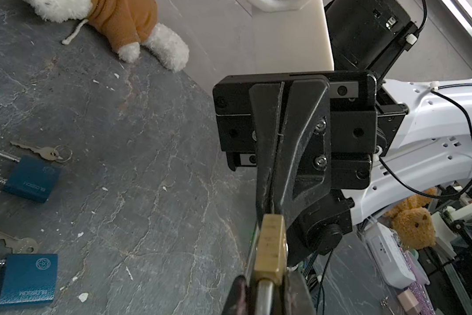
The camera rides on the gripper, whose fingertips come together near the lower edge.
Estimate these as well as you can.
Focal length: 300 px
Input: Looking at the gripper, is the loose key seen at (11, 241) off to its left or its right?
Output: Left.
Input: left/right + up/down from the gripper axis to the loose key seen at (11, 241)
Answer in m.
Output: Left by 0.21 metres, down by 0.10 metres.
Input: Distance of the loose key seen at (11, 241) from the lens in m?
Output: 0.25 metres.
